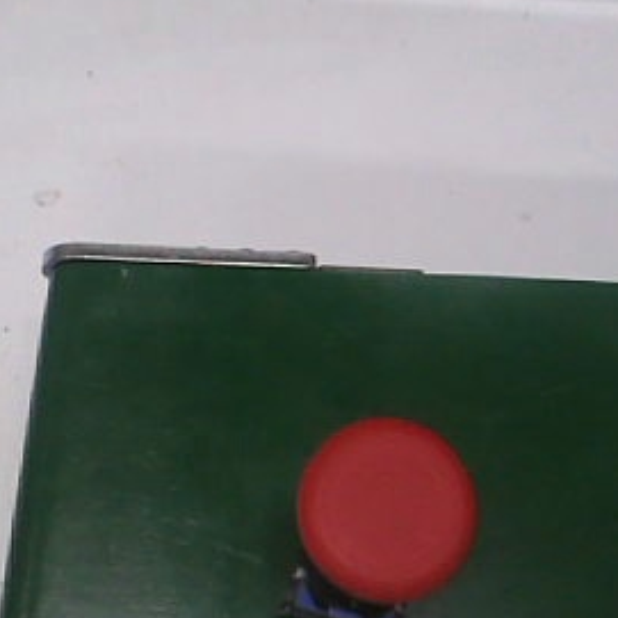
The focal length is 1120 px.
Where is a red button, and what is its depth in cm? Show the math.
Position in the image: (386, 498)
Edges: (388, 418), (388, 603)
Apparent span = 603 − 418 = 185 px
Real span ≈ 3.9 cm
Depth = focal length × real span ÷ apparent span = 1120 × 3.9 ÷ 185 = 23.6 cm
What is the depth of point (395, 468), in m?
0.250
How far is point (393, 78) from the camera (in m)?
0.452
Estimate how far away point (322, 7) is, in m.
0.465
